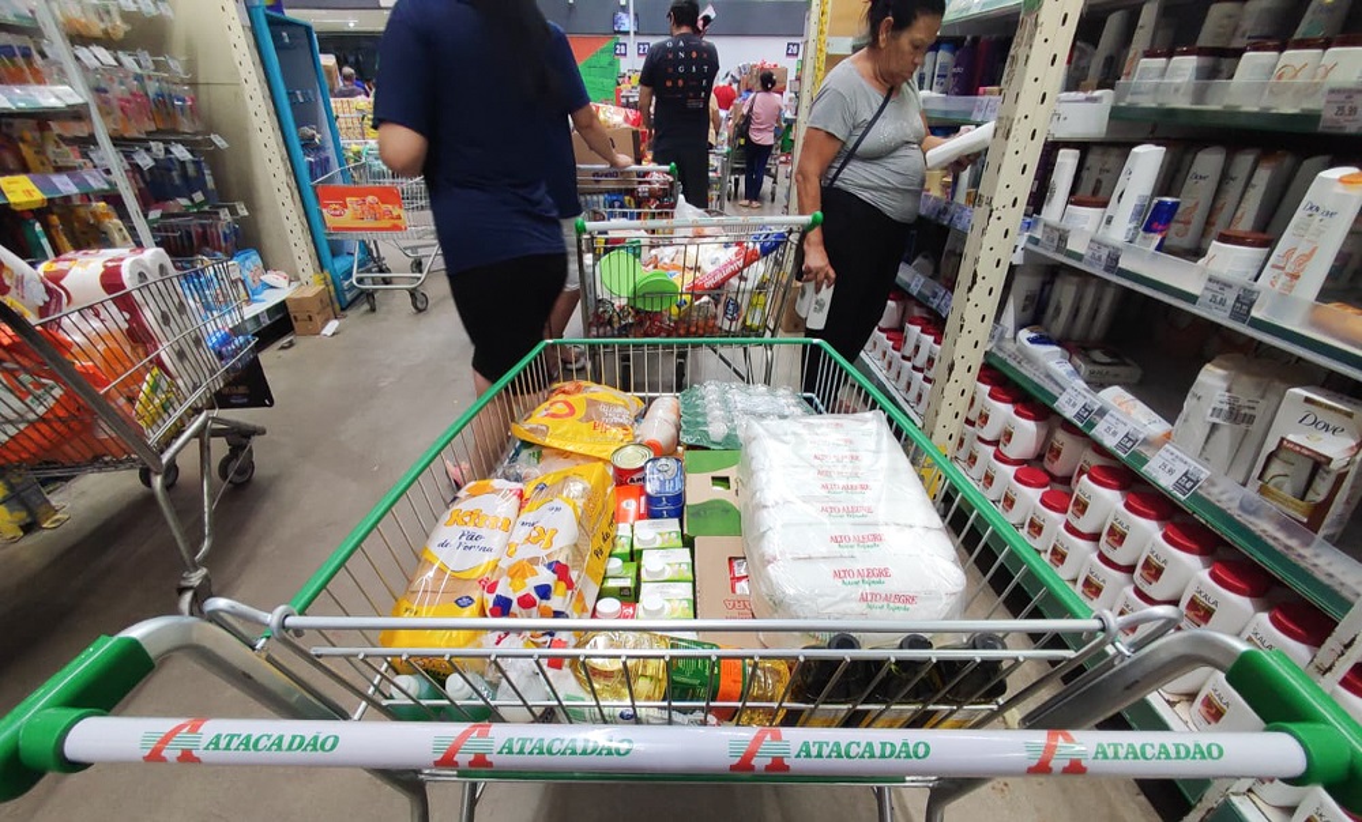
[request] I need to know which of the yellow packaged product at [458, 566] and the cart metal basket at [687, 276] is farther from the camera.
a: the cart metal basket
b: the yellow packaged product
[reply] a
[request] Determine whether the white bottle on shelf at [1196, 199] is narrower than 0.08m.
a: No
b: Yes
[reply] b
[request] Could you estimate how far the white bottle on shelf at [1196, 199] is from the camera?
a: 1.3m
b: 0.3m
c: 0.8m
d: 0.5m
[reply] a
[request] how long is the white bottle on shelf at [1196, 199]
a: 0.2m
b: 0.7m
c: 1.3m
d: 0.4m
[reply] a
